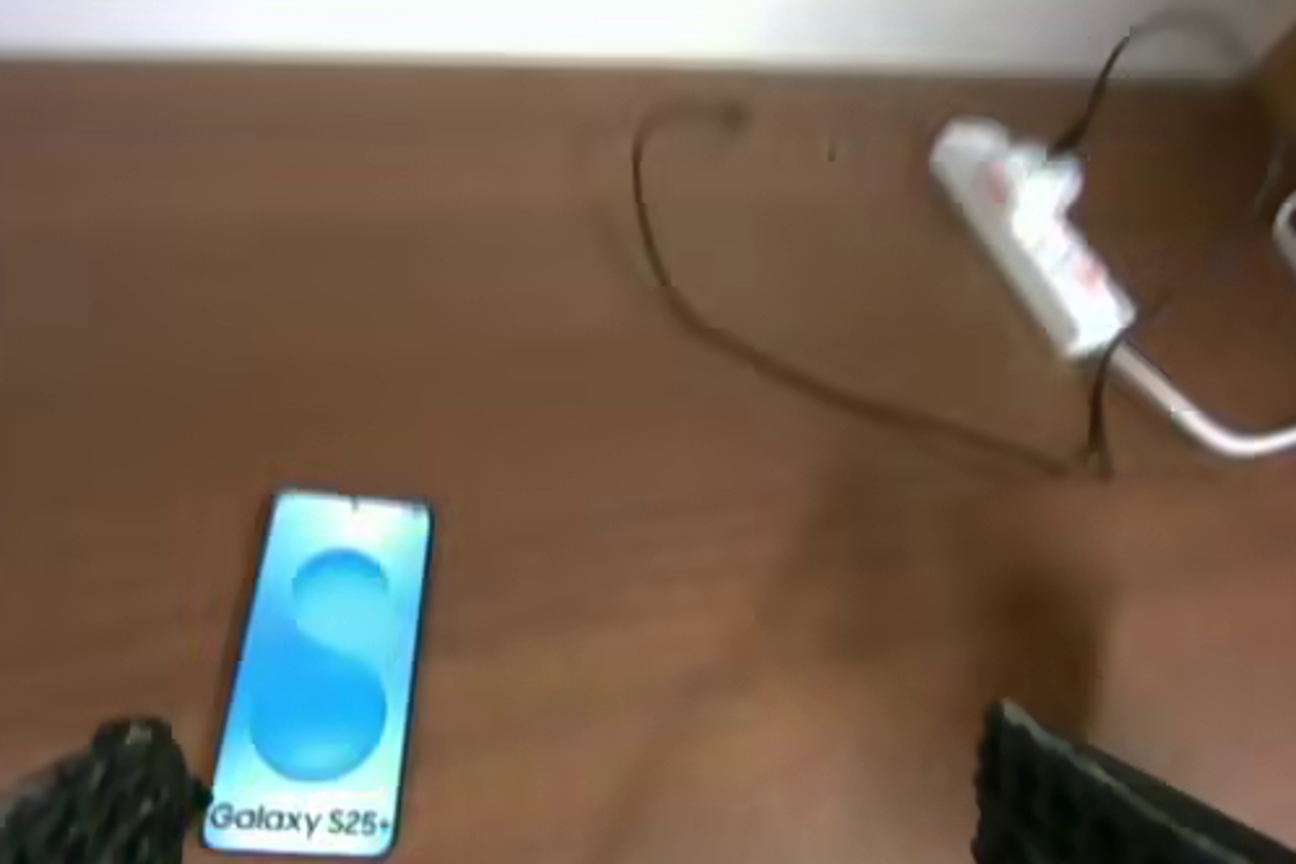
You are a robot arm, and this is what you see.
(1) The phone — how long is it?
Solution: 155 mm.
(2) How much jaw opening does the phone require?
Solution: 73 mm.
